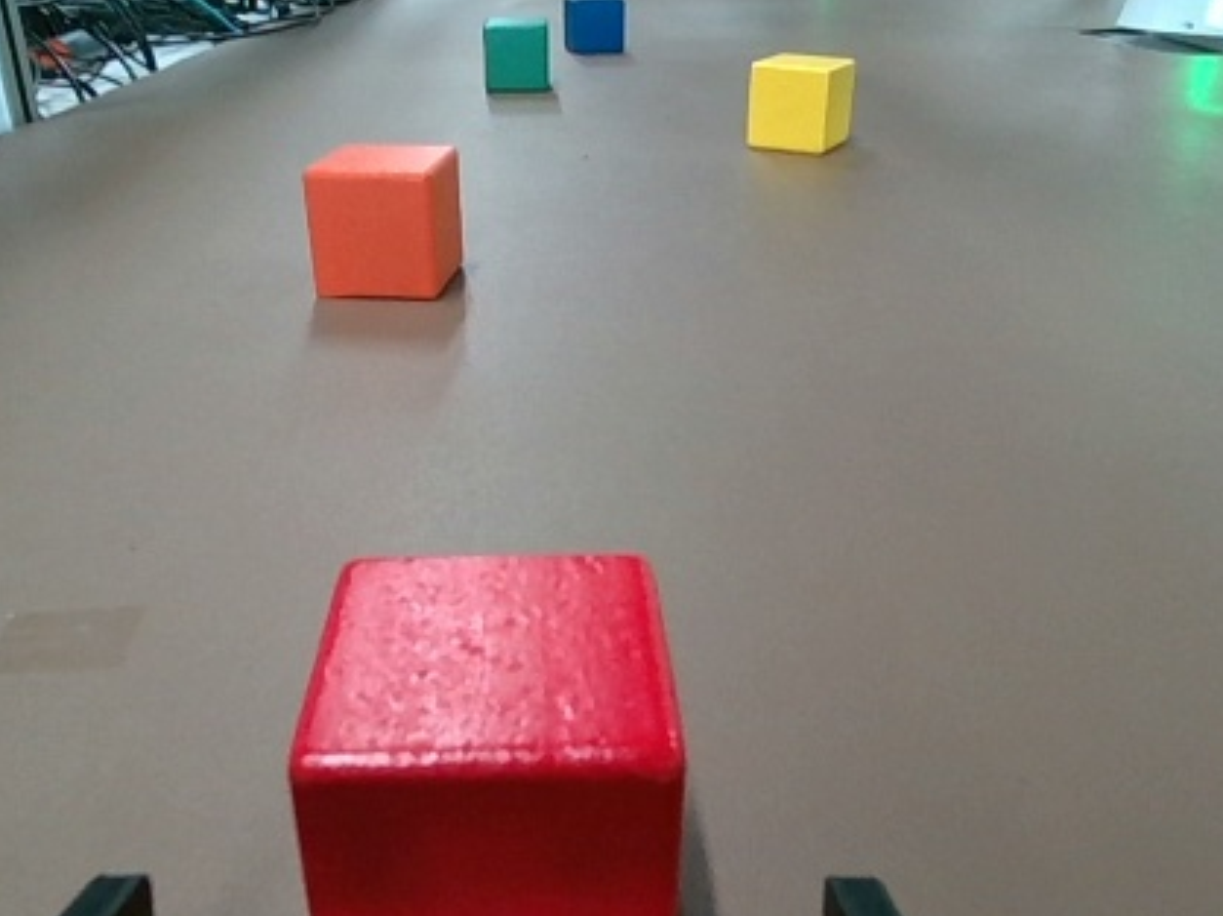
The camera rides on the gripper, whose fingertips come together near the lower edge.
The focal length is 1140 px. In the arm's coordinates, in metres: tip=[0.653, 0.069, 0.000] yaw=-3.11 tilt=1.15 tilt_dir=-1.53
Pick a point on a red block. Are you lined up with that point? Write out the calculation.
Red block: at (490, 727)
Spot straight below the gripper: (491, 903)
Gap right in the image: about 0.003 m
Gap up in the image: about -0.003 m
Image right, in the arm's axes = (cos(yaw), sin(yaw)) = (cos(-3.11), sin(-3.11)) = (-1.000, -0.032)
Image up, in the arm's axes = (-sin(yaw), cos(yaw)) = (0.032, -1.000)
Move = gap right * image right + gap up * image up = 0.003 * (-1.000, -0.032) + (-0.003) * (0.032, -1.000) = (-0.003, 0.003) m
Goal = tip + move = (0.653, 0.069) + (-0.003, 0.003) = (0.650, 0.072) m
Length of the move = sqrt((-0.003)^2 + 0.003^2) = 0.004 m
Lined up (within 0.02 m)? 0.004 < 0.02, so yes
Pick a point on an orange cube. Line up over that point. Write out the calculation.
Orange cube: at (381, 200)
Spot straight below the gripper: (491, 903)
Gap right in the image: about -0.053 m
Gap up in the image: about 0.305 m
Image right, in the arm's axes = (cos(yaw), sin(yaw)) = (cos(-3.11), sin(-3.11)) = (-1.000, -0.032)
Image up, in the arm's axes = (-sin(yaw), cos(yaw)) = (0.032, -1.000)
Move = gap right * image right + gap up * image up = -0.053 * (-1.000, -0.032) + 0.305 * (0.032, -1.000) = (0.063, -0.303) m
Goal = tip + move = (0.653, 0.069) + (0.063, -0.303) = (0.716, -0.234) m
Length of the move = sqrt(0.063^2 + (-0.303)^2) = 0.309 m
Lined up already (within 0.02 m)? 0.309 >= 0.02, so no
